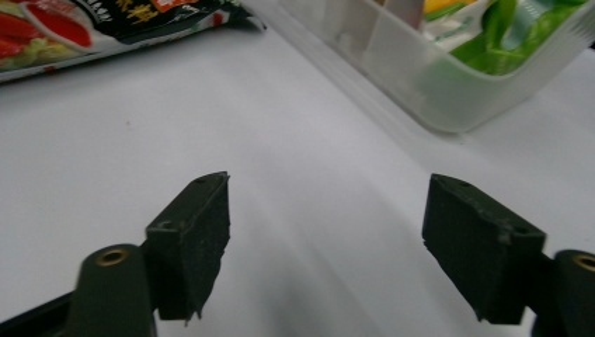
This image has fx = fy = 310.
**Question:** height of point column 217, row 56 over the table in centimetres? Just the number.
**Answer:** 0.0

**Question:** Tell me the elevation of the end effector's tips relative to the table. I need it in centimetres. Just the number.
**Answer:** 4.2

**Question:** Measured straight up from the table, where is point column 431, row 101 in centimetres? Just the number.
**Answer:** 2.1

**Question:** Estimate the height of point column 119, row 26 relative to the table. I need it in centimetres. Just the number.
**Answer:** 2.4

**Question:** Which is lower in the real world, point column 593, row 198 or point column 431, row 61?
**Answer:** point column 593, row 198

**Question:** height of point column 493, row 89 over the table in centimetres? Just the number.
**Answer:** 4.4

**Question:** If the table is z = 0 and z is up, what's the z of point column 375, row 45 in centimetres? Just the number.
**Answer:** 2.9

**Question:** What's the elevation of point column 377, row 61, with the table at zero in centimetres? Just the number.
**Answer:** 2.0

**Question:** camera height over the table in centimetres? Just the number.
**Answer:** 13.4

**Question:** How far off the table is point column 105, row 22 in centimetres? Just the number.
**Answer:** 2.5

